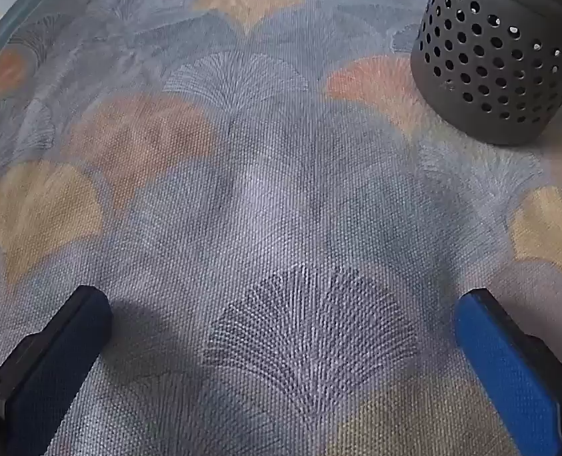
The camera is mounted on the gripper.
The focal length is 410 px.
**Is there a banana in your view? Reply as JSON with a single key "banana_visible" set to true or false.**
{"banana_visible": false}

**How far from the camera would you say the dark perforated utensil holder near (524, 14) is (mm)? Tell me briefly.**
Close to 95 mm.

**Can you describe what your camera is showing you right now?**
I'm looking down at a surface covered in woven fabric with a fan-shaped pattern in muted greys, blues, oranges and yellows. A dark container with rows of round holes stands towards the upper right. My two gripper fingers, with blue inner pads, come in from the lower left and lower right.

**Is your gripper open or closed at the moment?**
It is open.

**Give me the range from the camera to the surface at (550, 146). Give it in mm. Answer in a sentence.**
The depth is 144 mm.

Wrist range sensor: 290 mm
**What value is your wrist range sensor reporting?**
My wrist range sensor is reporting 290 mm.

